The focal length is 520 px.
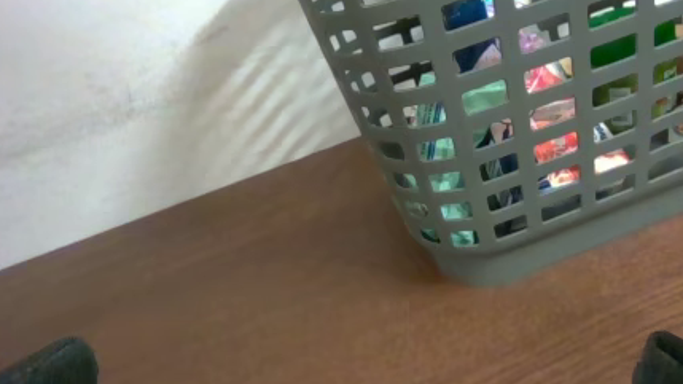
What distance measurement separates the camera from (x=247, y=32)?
564 mm

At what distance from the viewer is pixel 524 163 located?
0.938ft

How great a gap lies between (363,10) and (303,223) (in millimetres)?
297

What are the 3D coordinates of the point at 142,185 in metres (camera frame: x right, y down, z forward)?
(-0.232, -0.008, 0.627)

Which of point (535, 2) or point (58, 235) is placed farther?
point (58, 235)

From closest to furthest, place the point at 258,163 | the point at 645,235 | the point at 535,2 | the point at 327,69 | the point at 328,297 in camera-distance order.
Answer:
the point at 535,2
the point at 645,235
the point at 328,297
the point at 327,69
the point at 258,163

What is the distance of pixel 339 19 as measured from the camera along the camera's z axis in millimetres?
247

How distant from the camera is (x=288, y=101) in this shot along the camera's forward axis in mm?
604

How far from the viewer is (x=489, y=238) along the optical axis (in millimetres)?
312

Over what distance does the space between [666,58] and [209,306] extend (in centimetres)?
37.4

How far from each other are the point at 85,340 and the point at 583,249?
0.409m

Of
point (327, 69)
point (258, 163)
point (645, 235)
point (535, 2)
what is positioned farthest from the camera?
point (258, 163)

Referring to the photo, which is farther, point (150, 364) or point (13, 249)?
point (13, 249)

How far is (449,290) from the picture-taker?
1.176 feet

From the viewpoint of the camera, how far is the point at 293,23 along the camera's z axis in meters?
0.566

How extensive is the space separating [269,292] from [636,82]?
307 mm

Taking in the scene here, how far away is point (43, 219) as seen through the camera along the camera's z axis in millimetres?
629

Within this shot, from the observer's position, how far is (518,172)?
11.36 inches

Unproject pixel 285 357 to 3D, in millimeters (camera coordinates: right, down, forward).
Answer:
(-37, 113, 359)

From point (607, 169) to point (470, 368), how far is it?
145 millimetres

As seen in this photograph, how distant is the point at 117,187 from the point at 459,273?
1.447ft

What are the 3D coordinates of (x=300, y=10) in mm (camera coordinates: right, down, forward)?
(-44, -196, 560)
